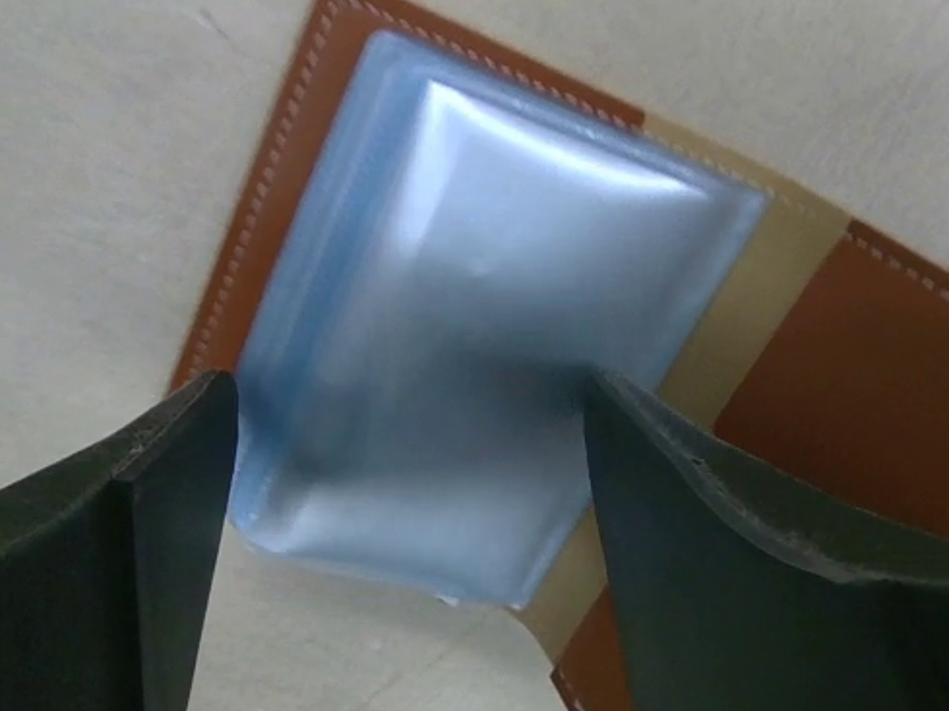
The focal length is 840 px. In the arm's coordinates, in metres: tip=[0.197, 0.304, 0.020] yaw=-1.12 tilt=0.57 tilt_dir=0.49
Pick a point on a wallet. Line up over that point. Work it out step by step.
Wallet: at (502, 239)
Spot straight below the gripper: (410, 383)
Offset right in the image ≈ 0.015 m
Offset up in the image ≈ 0.027 m
Image right, in the arm's axes = (cos(yaw), sin(yaw)) = (cos(-1.12), sin(-1.12)) = (0.436, -0.900)
Image up, in the arm's axes = (-sin(yaw), cos(yaw)) = (0.900, 0.436)
Move = offset right × image right + offset up × image up = 0.015 × (0.436, -0.900) + 0.027 × (0.900, 0.436) = (0.031, -0.002) m
New position = tip + move = (0.197, 0.304) + (0.031, -0.002) = (0.228, 0.302) m
Distance to move = √(0.031² + (-0.002)²) = 0.031 m
Lined up before the move (within 0.02 m)? 0.031 ≥ 0.02, so no
